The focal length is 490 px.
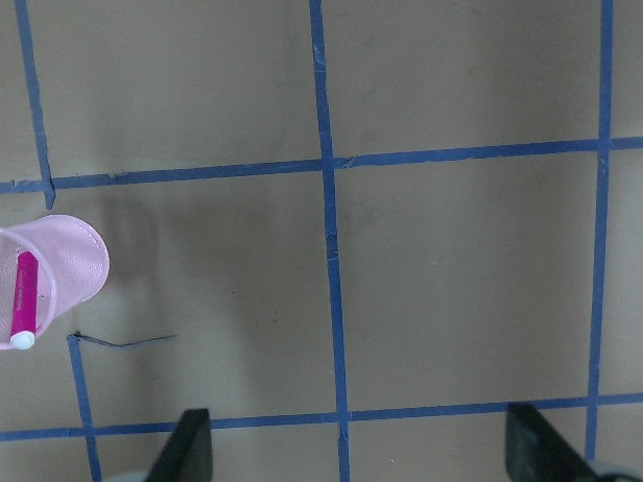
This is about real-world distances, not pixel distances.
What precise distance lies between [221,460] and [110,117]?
0.338 metres

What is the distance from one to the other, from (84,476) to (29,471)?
0.179ft

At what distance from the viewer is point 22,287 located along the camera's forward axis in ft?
1.189

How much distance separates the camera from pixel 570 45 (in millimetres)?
403

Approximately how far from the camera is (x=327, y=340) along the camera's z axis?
45.2cm

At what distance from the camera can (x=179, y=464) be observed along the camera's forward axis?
0.114 meters

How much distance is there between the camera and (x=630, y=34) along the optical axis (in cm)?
40.1

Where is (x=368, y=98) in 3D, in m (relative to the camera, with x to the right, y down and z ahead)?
(0.040, -0.121, 0.412)

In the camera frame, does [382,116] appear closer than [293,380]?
Yes

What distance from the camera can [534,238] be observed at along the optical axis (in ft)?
1.422

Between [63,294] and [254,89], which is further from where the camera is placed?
[254,89]

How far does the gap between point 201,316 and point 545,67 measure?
37.0 cm

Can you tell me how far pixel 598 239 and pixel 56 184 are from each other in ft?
1.583

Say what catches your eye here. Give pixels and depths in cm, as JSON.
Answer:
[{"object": "pink pen", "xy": [22, 302], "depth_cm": 35.0}, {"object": "cup", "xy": [61, 265], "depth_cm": 35.6}]

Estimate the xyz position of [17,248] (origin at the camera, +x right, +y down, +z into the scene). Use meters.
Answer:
(-0.264, 0.007, 0.418)

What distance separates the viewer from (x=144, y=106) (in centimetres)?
41.3

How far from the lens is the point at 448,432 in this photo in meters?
0.469
